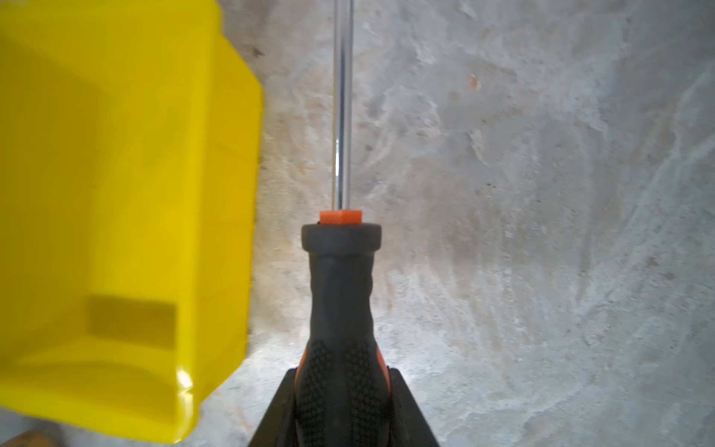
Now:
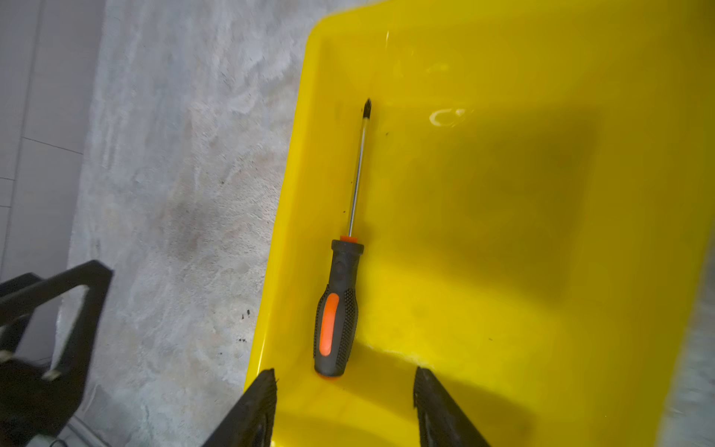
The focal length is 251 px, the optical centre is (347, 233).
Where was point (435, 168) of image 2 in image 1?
[157, 142]
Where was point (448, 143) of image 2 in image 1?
[163, 121]
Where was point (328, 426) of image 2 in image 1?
[61, 369]
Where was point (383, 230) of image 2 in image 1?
[124, 200]
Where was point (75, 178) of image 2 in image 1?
out of view
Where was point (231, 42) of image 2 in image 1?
out of view
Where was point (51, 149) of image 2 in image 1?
out of view
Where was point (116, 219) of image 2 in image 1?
out of view
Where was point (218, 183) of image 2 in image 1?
out of view
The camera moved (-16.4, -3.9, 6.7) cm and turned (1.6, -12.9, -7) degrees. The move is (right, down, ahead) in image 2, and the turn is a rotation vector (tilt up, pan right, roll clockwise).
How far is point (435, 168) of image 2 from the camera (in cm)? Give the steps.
Same point in image 1: (157, 142)
Lens distortion: small
Without the rotation = (157, 142) rotated by (-1.6, 12.9, 7) degrees = (245, 144)
Parallax in x = 245 - 435 = -190 px
Pixels from centre = 245 - 347 = -102 px
Depth = (focal length * move right - pixels from centre * move ahead) / parallax = (251 * (-16.4) - (-102) * 6.7) / (-190) = (-4116.4 - (-683.4)) / (-190) = -3433 / (-190) = 18.1 cm
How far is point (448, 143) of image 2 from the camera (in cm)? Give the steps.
Same point in image 1: (163, 121)
Lens distortion: small
Without the rotation = (163, 121) rotated by (-1.6, 12.9, 7) degrees = (252, 126)
Parallax in x = 252 - 448 = -196 px
Pixels from centre = 252 - 347 = -95 px
Depth = (focal length * move right - pixels from centre * move ahead) / parallax = (251 * (-16.4) - (-95) * 6.7) / (-196) = (-4116.4 - (-636.5)) / (-196) = -3479.9 / (-196) = 17.8 cm
